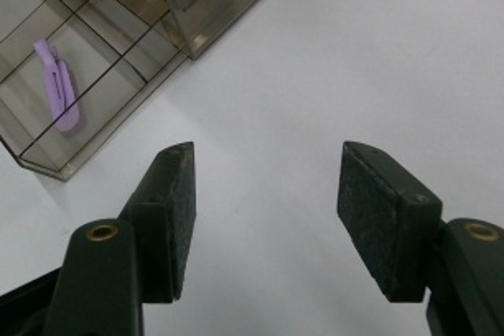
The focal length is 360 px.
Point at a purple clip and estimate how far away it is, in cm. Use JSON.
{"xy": [56, 74], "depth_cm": 19.0}
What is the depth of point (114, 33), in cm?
20.2
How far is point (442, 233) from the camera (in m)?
0.07
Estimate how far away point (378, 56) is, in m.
0.17
